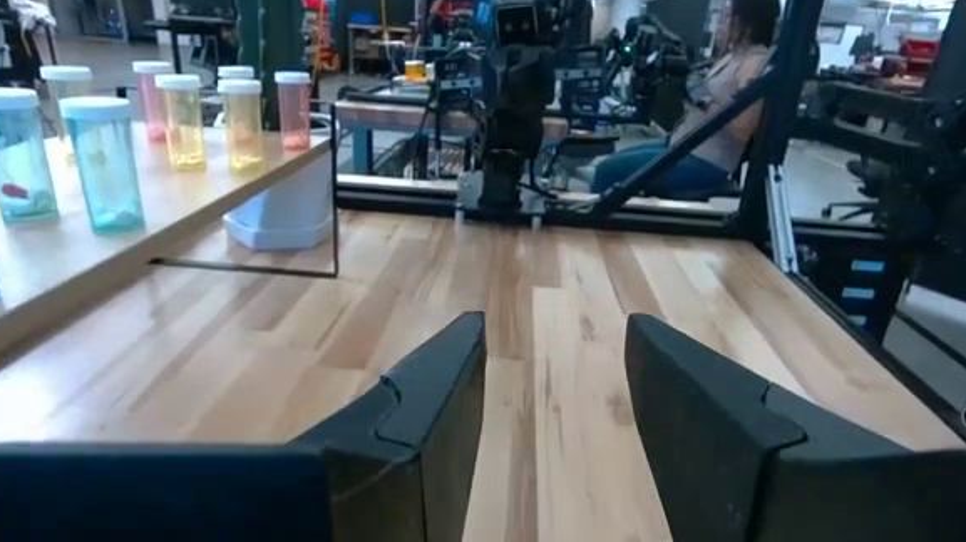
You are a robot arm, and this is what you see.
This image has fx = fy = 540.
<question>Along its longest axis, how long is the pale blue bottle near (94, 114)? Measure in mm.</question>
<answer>Around 64 millimetres</answer>
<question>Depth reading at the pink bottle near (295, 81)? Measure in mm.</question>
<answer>Around 438 millimetres</answer>
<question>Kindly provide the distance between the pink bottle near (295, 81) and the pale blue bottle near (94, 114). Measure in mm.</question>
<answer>Around 208 millimetres</answer>
